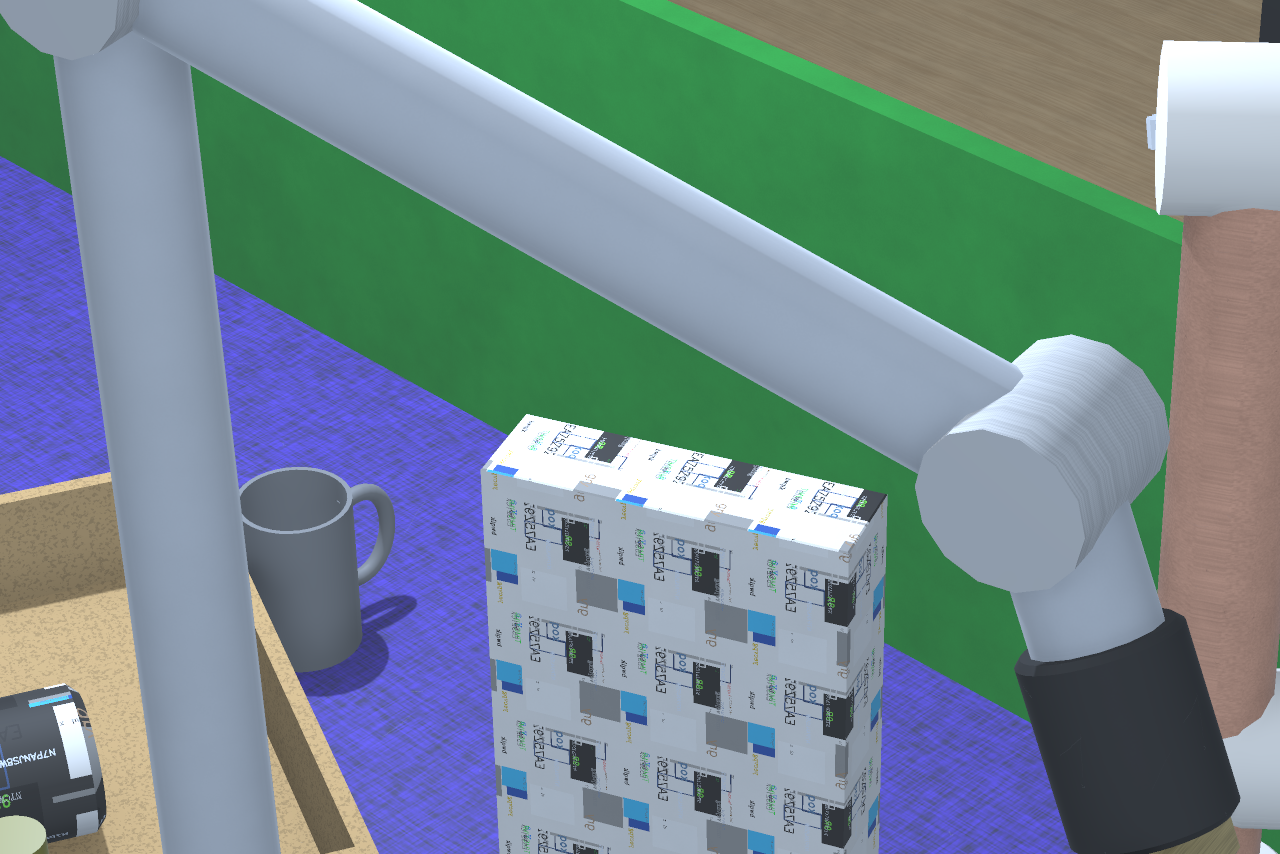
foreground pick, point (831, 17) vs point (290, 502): point (290, 502)
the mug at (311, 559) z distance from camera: 210cm
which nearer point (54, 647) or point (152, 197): point (152, 197)
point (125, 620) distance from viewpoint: 219cm
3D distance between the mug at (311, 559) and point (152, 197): 66cm
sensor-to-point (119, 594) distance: 221cm
